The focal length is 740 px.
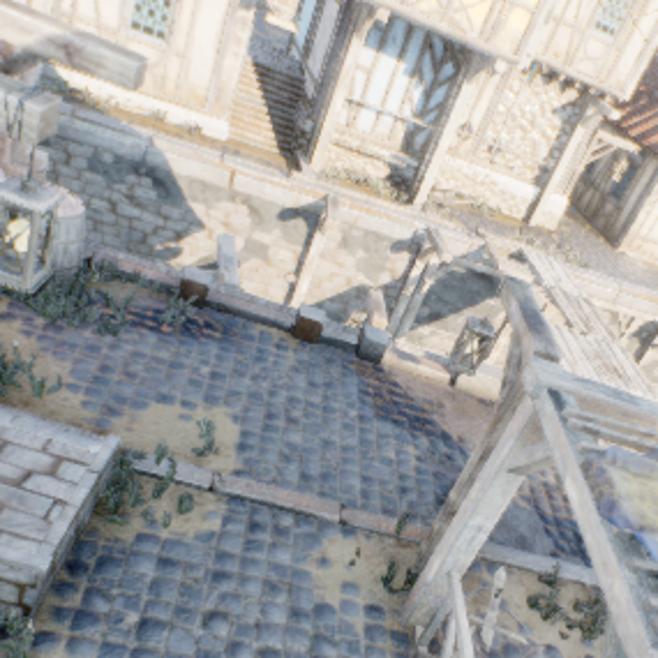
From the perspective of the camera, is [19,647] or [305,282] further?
[305,282]

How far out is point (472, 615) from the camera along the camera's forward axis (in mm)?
7254

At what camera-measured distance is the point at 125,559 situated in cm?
664

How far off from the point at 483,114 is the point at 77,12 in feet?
32.8

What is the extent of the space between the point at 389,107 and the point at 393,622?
13969 millimetres

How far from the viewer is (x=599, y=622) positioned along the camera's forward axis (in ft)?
24.6

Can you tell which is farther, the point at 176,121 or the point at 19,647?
the point at 176,121

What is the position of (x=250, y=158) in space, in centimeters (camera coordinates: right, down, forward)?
(-165, -373, 1755)

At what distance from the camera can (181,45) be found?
16912 mm

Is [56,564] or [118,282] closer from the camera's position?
[56,564]

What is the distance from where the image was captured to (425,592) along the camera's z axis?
21.8ft

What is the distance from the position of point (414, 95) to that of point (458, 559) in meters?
14.0

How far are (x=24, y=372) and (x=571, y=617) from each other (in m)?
6.53

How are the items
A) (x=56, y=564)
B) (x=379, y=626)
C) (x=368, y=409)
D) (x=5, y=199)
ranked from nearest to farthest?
(x=5, y=199), (x=56, y=564), (x=379, y=626), (x=368, y=409)

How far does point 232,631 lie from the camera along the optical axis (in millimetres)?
6300

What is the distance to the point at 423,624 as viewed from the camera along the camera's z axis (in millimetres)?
6871

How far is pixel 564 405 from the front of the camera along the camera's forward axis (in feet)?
17.8

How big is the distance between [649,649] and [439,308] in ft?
51.5

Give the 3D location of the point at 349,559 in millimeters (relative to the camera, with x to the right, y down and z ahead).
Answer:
(241, 2430, 7494)

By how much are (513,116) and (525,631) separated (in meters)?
16.1

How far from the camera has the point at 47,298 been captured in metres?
9.61

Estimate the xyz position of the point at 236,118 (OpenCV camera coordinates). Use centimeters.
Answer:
(-205, -484, 1857)

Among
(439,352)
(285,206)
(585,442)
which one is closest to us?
(585,442)
